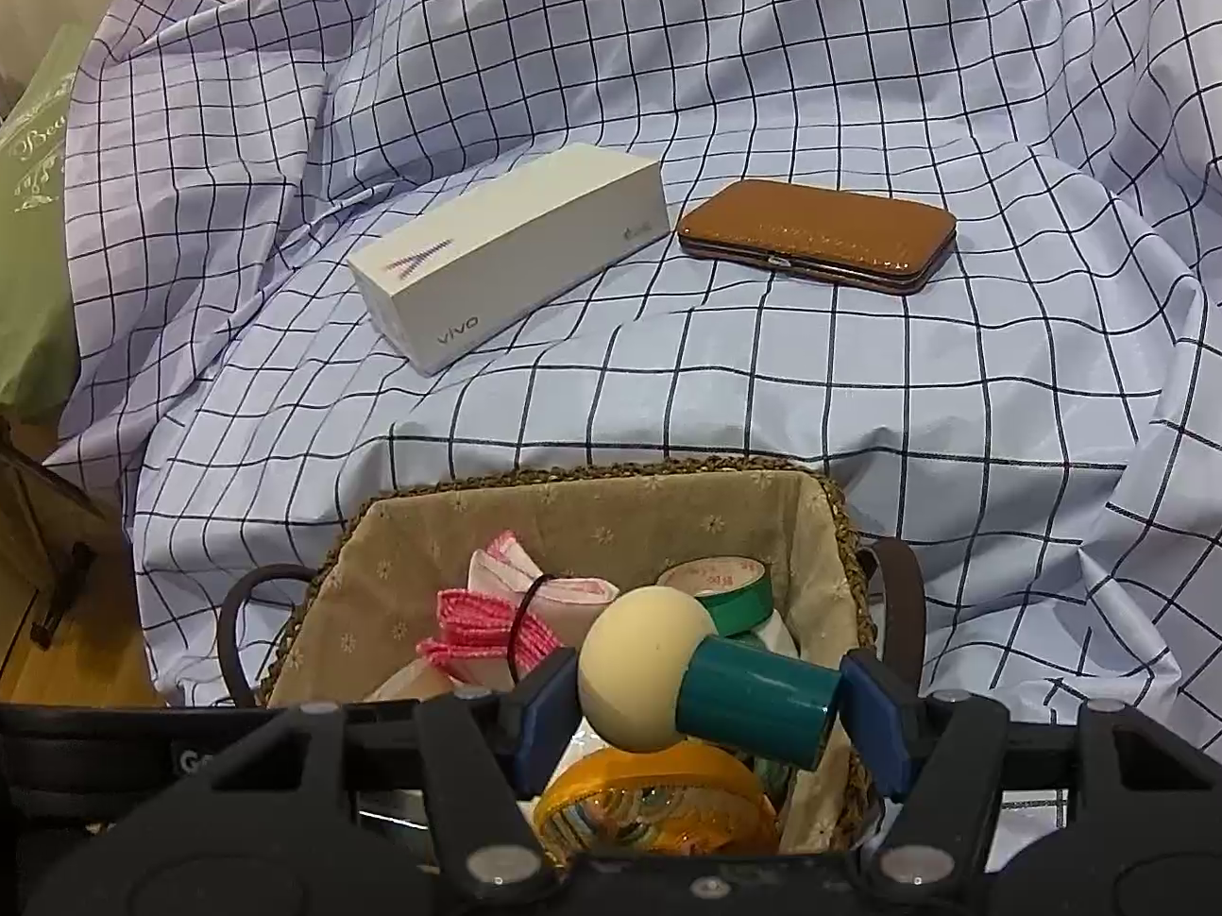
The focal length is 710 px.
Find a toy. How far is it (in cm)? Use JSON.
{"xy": [752, 702], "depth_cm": 11.7}
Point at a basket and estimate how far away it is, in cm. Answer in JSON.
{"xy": [604, 479], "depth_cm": 31.0}
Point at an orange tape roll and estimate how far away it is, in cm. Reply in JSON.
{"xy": [656, 800], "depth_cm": 20.4}
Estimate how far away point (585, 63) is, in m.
0.547
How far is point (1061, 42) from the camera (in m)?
0.405
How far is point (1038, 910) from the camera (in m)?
0.046
